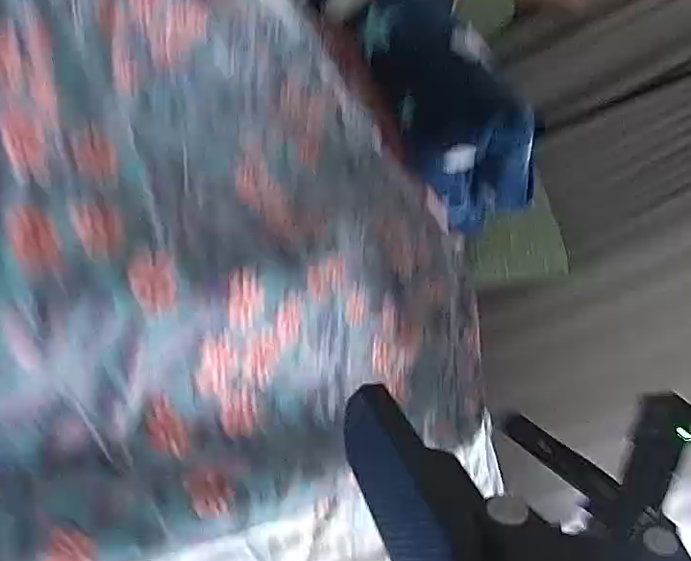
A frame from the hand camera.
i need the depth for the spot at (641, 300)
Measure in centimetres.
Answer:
132.8
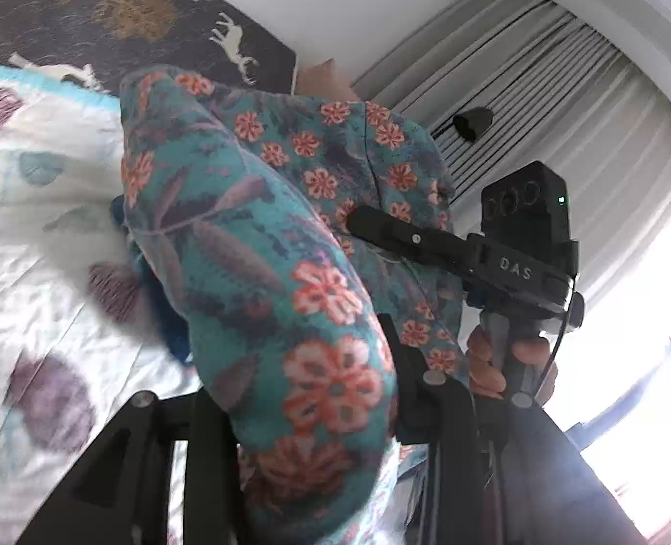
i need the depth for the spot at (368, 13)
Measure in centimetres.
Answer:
96.1
